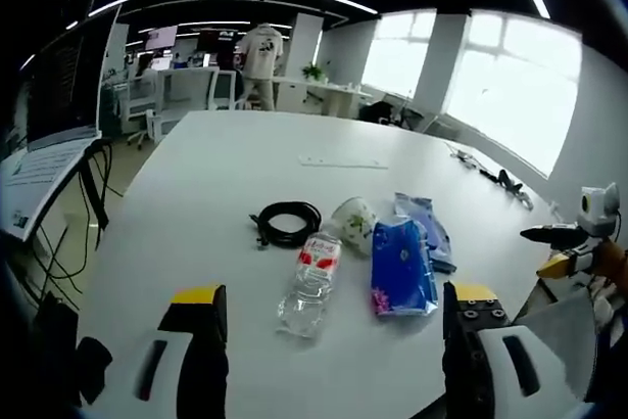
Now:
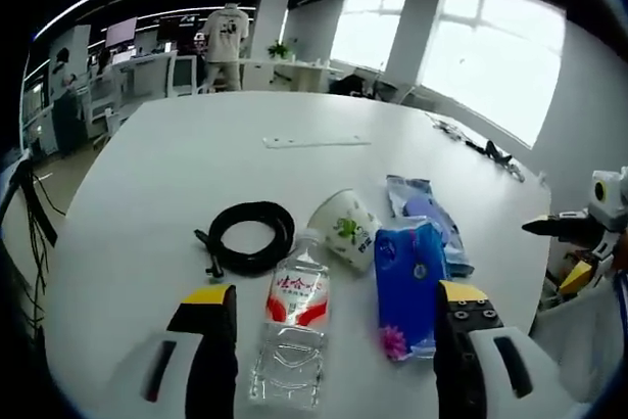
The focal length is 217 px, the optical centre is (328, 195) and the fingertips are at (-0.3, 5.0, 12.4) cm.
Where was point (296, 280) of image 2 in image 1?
[320, 244]
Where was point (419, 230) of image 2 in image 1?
[405, 225]
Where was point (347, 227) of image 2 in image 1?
[357, 220]
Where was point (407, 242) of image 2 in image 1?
[397, 234]
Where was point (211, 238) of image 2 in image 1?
[261, 221]
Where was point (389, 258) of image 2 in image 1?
[382, 241]
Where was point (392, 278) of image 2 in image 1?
[383, 256]
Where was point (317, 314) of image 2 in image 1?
[330, 264]
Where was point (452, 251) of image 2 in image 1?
[440, 254]
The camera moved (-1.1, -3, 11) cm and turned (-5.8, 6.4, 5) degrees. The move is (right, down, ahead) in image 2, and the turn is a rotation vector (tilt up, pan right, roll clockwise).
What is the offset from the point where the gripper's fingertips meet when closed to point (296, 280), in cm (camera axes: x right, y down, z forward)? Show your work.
In image 1: (320, 244)
Lens distortion: small
With the camera's turn undone = (320, 244) rotated by (5.8, -6.4, -5) degrees = (299, 223)
Disparity in y = 223 − 280 = -57 px
Pixels from centre = 223 − 195 = 28 px
Depth = (focal length × move down − pixels from centre × move ahead) / disparity = (217 × (-3) − 28 × 11) / (-57) = (-651 − 308) / (-57) = -959 / (-57) = 16.8 cm
Right of the camera ≈ -2.6 cm
Down from the camera ≈ 7.0 cm
Offset = (right, down, depth) − fingertips = (-2.6, 7.0, 16.8) − (-0.3, 5.0, 12.4) = (-2.3, 2.0, 4.4) cm
Would closing now pinch that exact spot? no
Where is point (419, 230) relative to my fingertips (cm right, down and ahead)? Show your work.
In image 1: (405, 225)
Lens distortion: small
With the camera's turn undone = (405, 225) rotated by (5.8, -6.4, -5) degrees = (379, 197)
Disparity in x = 379 − 419 = -40 px
Pixels from centre = 379 − 328 = 51 px
Depth = (focal length × move right − pixels from centre × move ahead) / disparity = (217 × (-1.1) − 51 × 11) / (-40) = (-238.7 − 561) / (-40) = -799.7 / (-40) = 20.0 cm
Right of the camera ≈ 9.0 cm
Down from the camera ≈ 3.5 cm
Offset = (right, down, depth) − fingertips = (9.0, 3.5, 20.0) − (-0.3, 5.0, 12.4) = (9.3, -1.5, 7.6) cm
Would closing now pinch that exact spot? no
